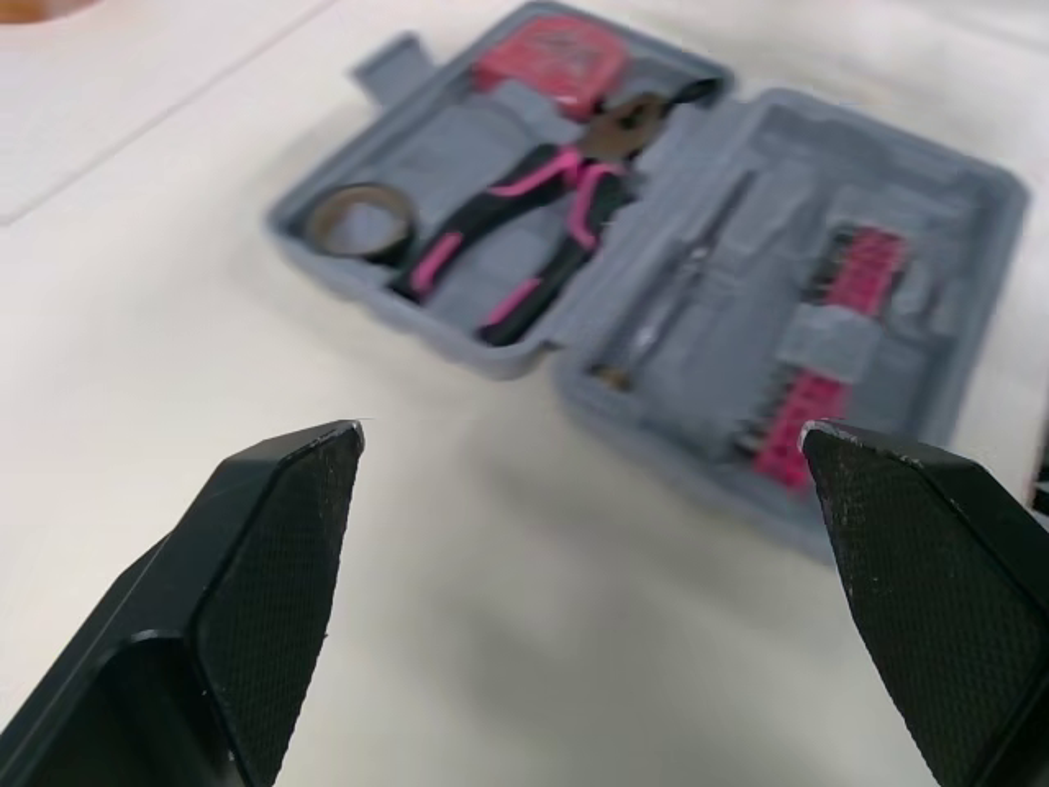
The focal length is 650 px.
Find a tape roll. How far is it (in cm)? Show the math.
Pixel: (358, 220)
Edges: (307, 211), (416, 230)
Size in pixels = √((416 - 307)² + (230 - 211)²) = 111 px
Physical size ≈ 4.5 cm
Depth = focal length · physical size / size in pixels = 650 · 4.5 / 111 = 26.4 cm
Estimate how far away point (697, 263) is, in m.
0.246
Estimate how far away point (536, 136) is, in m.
0.282
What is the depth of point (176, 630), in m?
0.054
